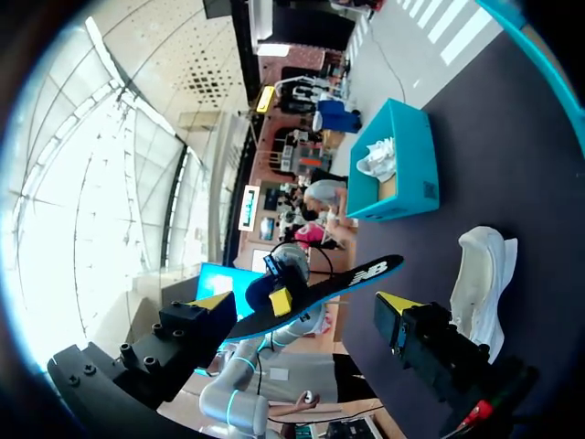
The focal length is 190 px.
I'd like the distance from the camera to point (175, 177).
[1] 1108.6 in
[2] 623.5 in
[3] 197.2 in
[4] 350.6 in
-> 3
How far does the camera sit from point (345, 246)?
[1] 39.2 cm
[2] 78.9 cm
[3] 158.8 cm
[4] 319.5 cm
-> 4
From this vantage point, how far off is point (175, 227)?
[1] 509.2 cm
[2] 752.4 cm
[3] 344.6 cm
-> 1
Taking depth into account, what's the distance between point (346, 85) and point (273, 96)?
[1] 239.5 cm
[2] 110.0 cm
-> 1
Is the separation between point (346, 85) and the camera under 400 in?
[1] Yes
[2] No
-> 1
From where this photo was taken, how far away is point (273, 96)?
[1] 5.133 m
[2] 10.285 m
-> 1
